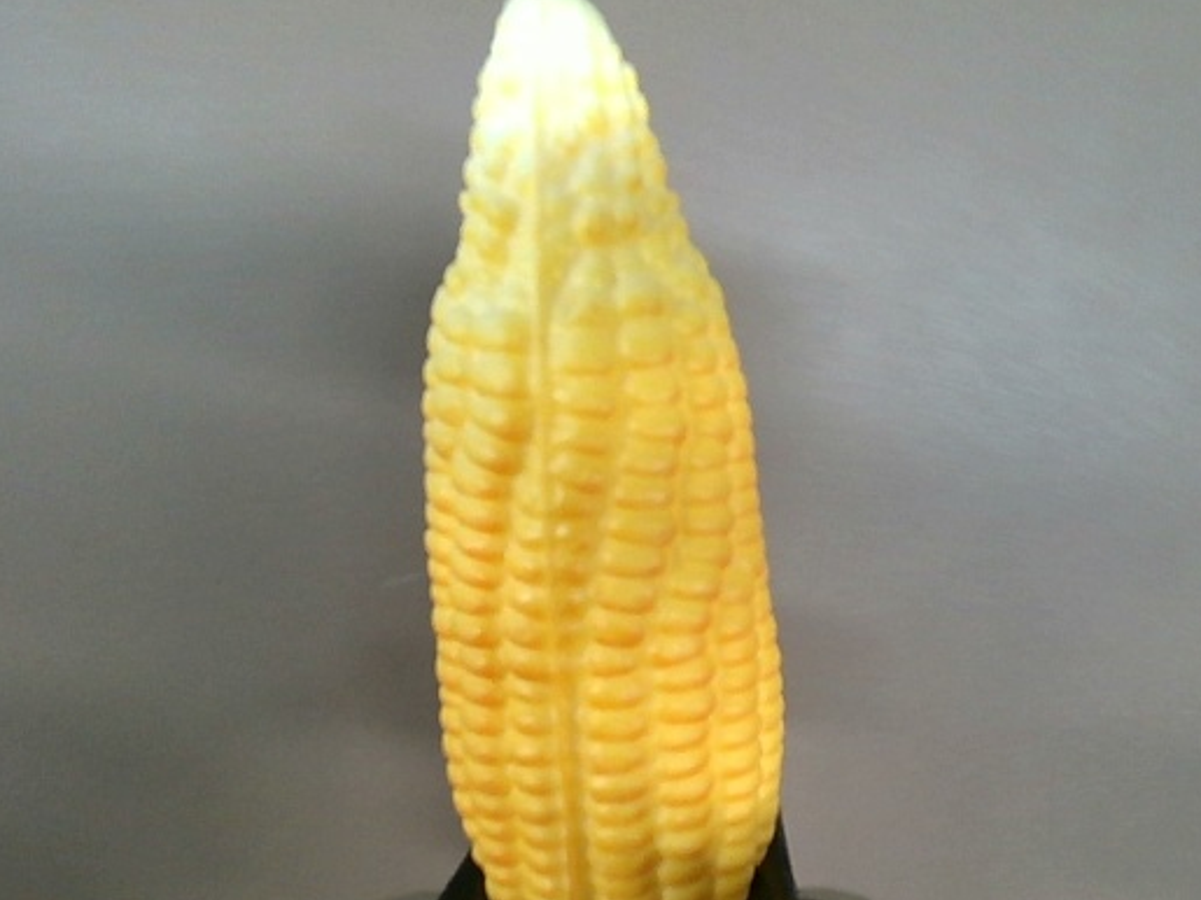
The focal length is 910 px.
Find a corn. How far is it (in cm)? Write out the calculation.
Location: (593, 521)
Edges: (426, 542), (759, 515)
Apparent size = sqrt((759 - 426)^2 + (542 - 515)^2) = 334 px
Real size: about 4.2 cm
Depth = focal length * real size / apparent size = 910 * 4.2 / 334 = 11.4 cm
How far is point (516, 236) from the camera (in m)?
0.103
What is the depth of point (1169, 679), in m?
0.230
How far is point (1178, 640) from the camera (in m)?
0.227
